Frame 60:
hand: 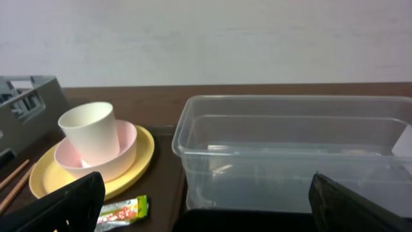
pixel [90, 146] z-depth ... 30.5 cm
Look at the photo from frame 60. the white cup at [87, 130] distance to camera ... 28.9 cm
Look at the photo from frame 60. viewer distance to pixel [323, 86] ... 54.8 cm
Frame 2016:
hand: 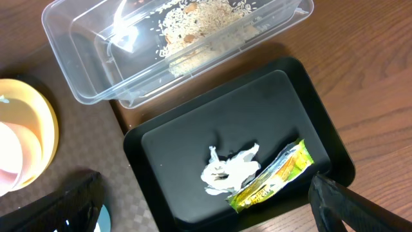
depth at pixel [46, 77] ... 36.1 cm
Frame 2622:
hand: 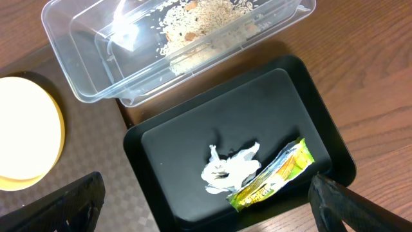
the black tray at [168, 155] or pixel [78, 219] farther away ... the black tray at [168, 155]
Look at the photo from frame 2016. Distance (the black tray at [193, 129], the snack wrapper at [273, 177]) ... 13.5 cm
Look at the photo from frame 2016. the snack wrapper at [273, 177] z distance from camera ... 28.7 cm
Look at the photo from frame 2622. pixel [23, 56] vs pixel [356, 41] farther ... pixel [23, 56]
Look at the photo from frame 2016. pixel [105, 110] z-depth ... 34.3 cm
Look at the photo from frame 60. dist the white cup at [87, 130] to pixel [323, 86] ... 55.2 cm
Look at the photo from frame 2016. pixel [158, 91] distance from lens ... 32.9 cm
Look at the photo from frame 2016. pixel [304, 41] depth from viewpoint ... 30.7 cm
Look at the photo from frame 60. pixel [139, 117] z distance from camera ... 47.4 cm
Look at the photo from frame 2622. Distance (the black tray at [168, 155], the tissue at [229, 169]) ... 9.7 cm
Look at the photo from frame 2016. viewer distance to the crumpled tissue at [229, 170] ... 29.9 cm
